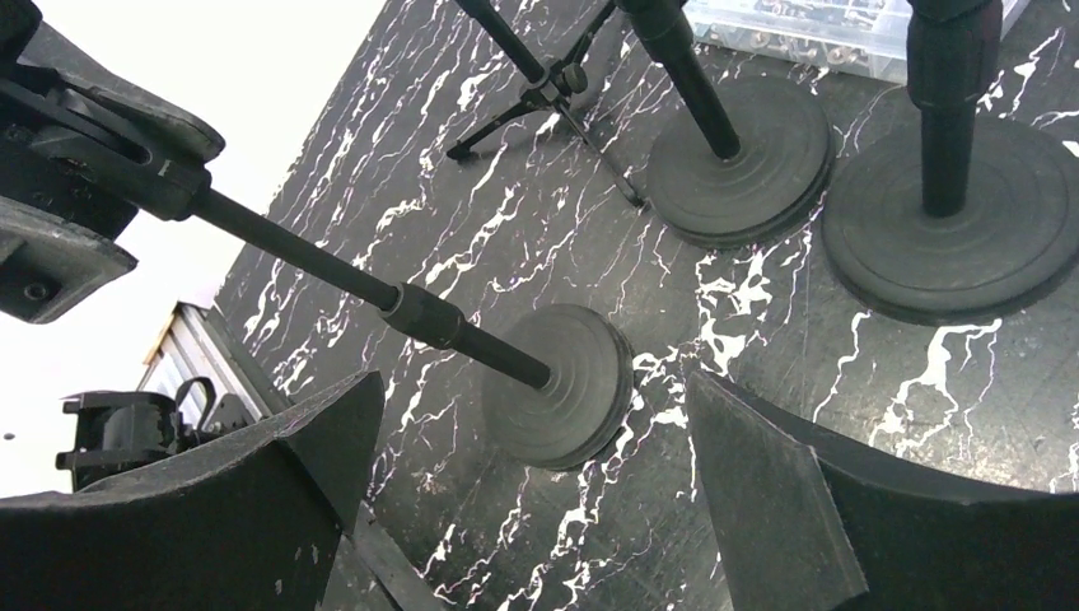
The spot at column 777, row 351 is 0 mm above the tabletop.
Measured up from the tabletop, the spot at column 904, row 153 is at 15 mm.
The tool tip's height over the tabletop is 193 mm.
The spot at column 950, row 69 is 131 mm above the tabletop.
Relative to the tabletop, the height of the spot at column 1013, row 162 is 15 mm.
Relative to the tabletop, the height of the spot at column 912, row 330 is 0 mm.
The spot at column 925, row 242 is 17 mm above the tabletop.
